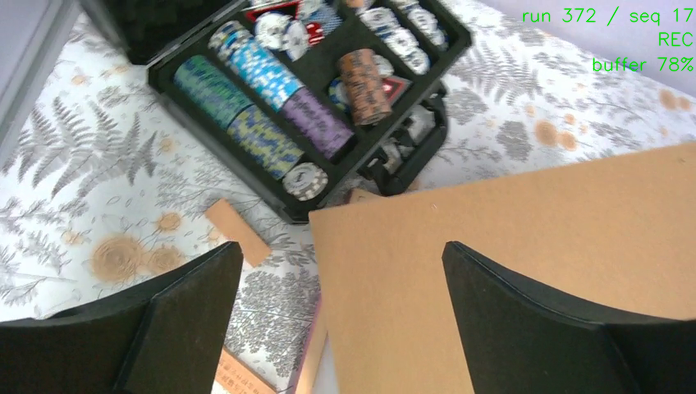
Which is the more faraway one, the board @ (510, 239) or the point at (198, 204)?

the point at (198, 204)

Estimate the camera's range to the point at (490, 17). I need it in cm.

approx. 53.4 cm

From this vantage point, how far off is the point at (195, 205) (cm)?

approx. 36.2 cm

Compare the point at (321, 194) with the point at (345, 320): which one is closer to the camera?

the point at (345, 320)

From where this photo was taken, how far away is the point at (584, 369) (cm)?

approx. 6.2 cm

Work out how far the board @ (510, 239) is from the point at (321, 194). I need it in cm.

approx. 17.4 cm

